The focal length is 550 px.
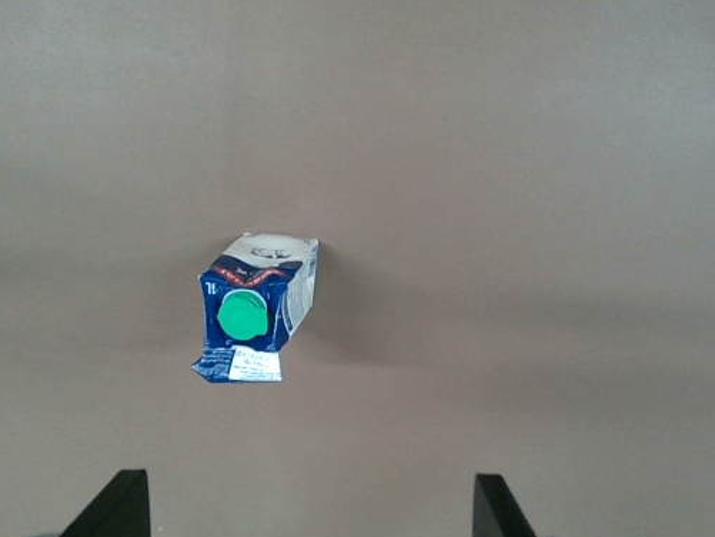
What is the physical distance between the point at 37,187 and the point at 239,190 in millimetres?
202

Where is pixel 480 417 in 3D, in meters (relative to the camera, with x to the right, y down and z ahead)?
(0.133, 0.162, 0.595)

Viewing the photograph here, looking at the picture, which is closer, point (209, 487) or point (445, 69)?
point (445, 69)

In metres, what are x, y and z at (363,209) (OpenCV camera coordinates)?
(0.006, -0.058, 0.549)

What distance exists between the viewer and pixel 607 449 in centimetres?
60.2

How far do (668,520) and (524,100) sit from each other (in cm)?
49.9

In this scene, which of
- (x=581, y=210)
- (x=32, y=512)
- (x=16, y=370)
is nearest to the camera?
(x=581, y=210)

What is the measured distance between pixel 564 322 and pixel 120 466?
51.3 cm

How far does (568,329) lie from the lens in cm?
57.3

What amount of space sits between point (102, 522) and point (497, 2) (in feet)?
1.719

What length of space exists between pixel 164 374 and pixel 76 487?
18.2cm

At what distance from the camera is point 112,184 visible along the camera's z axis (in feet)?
1.790

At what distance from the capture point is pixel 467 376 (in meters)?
0.585

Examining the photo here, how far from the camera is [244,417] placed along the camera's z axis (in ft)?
1.962

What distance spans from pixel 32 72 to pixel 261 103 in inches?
8.68

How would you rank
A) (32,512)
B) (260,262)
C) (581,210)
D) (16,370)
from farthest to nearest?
(32,512), (16,370), (581,210), (260,262)

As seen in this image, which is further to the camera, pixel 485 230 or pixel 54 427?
pixel 54 427

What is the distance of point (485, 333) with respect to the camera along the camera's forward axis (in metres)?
0.575

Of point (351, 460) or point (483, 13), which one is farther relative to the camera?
point (351, 460)

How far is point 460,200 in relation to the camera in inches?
21.52

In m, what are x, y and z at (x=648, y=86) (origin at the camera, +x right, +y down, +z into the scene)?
(0.274, -0.171, 0.523)

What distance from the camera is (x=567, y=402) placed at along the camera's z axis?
0.591 meters

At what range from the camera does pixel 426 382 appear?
587mm
